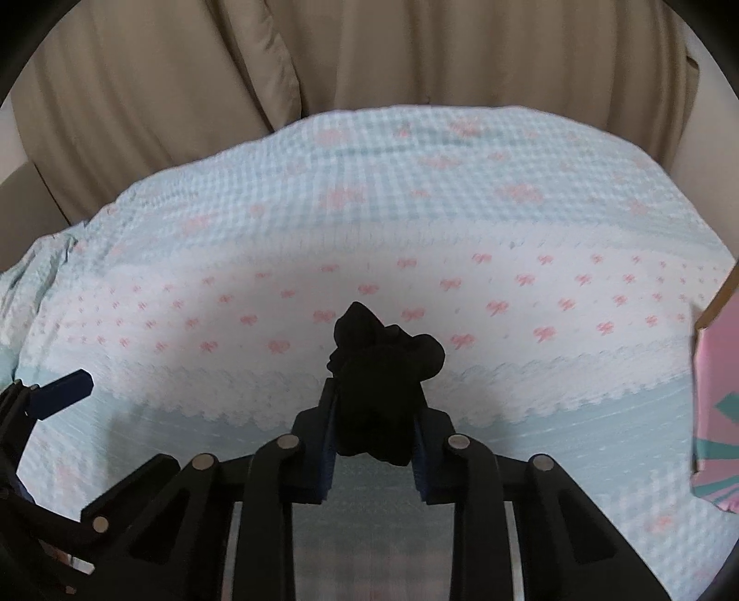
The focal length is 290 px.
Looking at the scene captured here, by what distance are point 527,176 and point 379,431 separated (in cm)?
33.8

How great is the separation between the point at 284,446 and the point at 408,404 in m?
0.047

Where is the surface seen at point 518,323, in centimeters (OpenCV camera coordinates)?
(10.1, 0.7, 17.0)

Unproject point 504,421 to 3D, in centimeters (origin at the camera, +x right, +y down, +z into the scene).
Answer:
(7.5, 5.9, 13.4)

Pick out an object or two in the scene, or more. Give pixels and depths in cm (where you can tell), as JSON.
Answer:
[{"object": "box", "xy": [715, 416]}, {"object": "bunched black cloth", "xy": [383, 370], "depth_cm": 10.5}, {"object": "blue-and-white bedspread", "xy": [323, 222], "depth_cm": 26.1}]

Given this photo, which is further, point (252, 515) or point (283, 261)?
point (283, 261)

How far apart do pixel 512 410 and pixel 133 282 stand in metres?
0.387

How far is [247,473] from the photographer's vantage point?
6.8 centimetres

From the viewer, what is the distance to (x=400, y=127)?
331mm

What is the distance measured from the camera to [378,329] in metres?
0.128

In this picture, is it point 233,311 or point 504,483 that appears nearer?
point 504,483

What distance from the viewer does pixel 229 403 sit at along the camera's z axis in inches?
6.32

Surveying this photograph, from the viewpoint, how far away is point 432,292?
195 mm

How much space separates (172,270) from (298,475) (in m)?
0.283

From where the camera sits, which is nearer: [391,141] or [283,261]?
[283,261]

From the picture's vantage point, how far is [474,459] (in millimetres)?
69

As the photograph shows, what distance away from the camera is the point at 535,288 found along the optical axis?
0.606ft

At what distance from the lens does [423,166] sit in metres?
0.307
